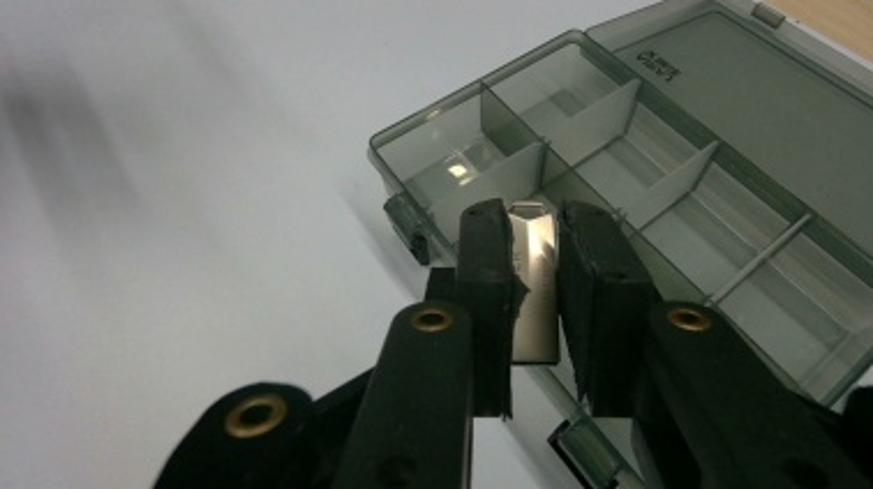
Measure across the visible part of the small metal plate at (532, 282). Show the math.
Physical span ≈ 3.1 cm
Edges: (532, 201), (537, 362)
Span in pixels = √((537 − 532)² + (362 − 201)²) = 161 px
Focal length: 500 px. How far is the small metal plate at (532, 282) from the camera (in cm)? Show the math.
Depth = focal length × physical span ÷ span in pixels = 500 × 3.1 ÷ 161 = 9.6 cm
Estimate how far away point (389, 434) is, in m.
0.05
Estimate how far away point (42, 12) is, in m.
0.34
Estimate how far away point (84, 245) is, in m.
0.25
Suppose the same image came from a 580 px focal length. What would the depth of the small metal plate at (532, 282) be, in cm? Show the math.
Depth = focal length × physical span ÷ span in pixels = 580 × 3.1 ÷ 161 = 11.2 cm
